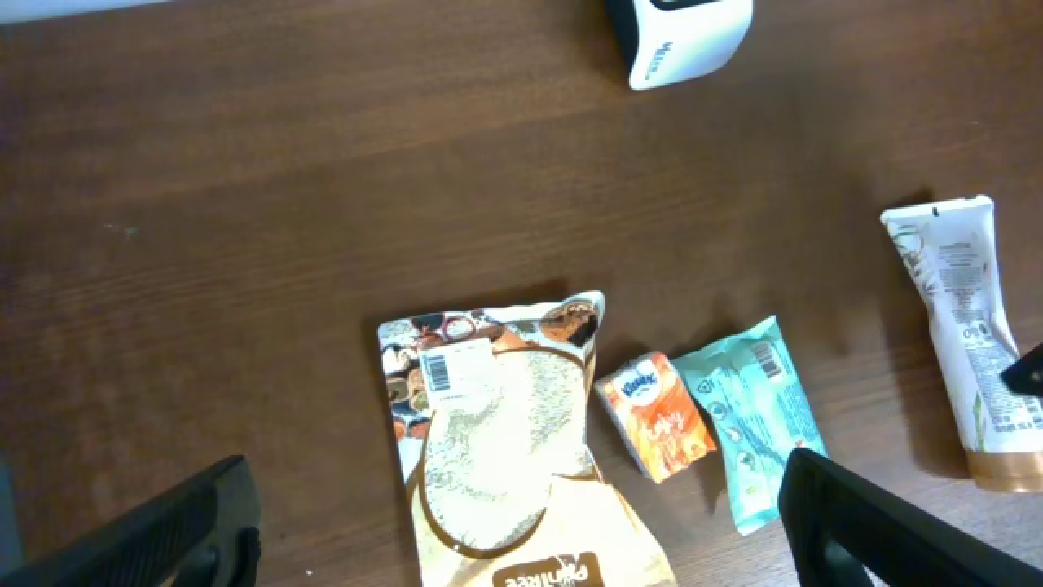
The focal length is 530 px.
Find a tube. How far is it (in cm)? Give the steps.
Position in the image: (942, 230)
Endpoints: (935, 203), (1003, 490)
Apparent size = √((1003 - 935)² + (490 - 203)²) = 295 px
True size ≈ 21.1 cm
Distance from the camera = focal length · true size / apparent size = 530 · 21.1 / 295 = 37.9 cm
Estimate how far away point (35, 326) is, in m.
0.35
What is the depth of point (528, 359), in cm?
35.2
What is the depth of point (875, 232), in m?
0.42
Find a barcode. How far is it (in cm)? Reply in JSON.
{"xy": [761, 349], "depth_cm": 36.2}
